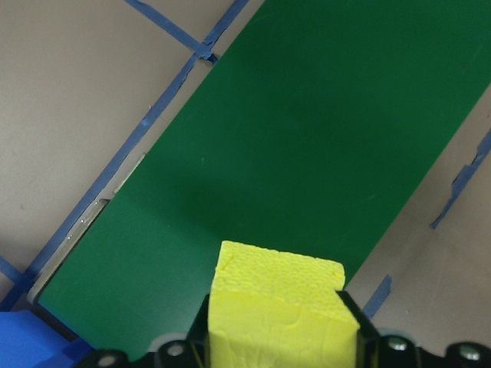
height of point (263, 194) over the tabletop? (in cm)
Approximately 7.5 centimetres.
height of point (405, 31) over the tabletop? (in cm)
Approximately 7.4 centimetres.
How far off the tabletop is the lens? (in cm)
Approximately 29.6 centimetres.
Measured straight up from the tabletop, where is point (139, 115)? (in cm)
Approximately 0.0 centimetres.
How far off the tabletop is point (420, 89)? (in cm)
Approximately 7.4 centimetres.
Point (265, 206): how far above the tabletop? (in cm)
Approximately 7.5 centimetres.
